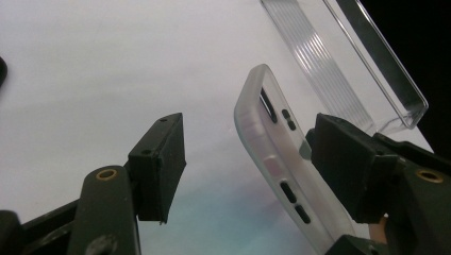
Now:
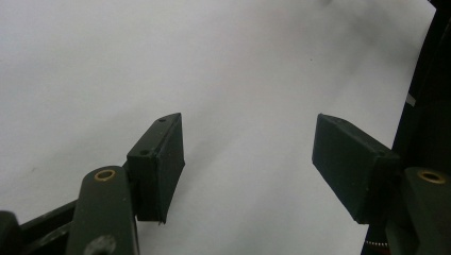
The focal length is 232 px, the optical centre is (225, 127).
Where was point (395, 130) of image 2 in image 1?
out of view
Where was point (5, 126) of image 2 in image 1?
out of view
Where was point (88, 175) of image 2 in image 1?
on the gripper
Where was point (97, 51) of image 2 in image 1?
hidden
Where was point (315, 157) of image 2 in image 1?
on the gripper
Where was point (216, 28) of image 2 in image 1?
[240, 183]
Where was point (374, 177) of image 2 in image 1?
on the gripper
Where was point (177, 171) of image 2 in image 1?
on the gripper
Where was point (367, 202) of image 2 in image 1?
on the gripper
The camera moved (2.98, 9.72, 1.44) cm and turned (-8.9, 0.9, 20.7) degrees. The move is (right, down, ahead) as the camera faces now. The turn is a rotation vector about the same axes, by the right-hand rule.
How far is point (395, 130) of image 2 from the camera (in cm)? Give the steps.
Match in image 1: out of view, so can't triangulate
Depth by eye ≈ 23.4 cm
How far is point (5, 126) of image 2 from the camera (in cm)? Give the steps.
Match in image 1: out of view, so can't triangulate
Depth by eye ≈ 11.7 cm
